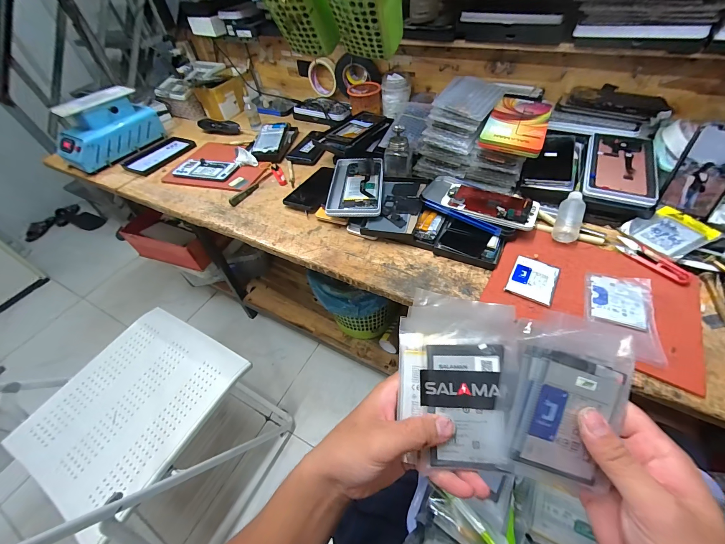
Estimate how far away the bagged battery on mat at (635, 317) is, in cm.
41.6
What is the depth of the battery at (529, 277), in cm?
46.6
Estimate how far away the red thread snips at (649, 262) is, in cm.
46.5
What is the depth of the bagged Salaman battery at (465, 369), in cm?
26.3
